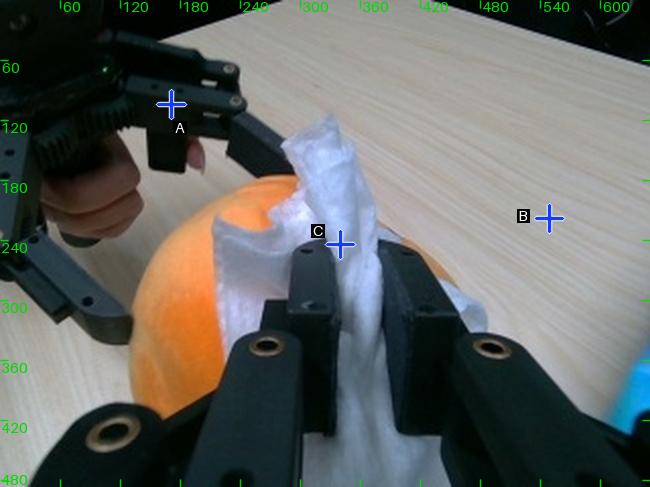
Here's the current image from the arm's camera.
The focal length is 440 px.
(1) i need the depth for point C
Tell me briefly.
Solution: Around 98 mm.
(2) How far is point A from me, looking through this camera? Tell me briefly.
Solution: 185 mm, roughly.
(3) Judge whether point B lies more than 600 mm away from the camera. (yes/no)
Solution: no
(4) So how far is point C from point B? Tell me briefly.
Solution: They're about 246 mm apart.
